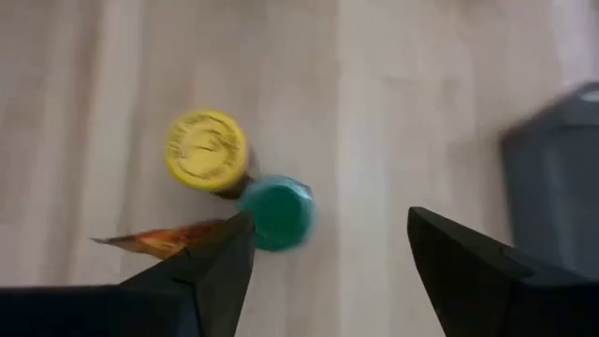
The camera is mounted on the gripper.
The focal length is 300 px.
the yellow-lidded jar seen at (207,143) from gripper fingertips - 10.0 cm
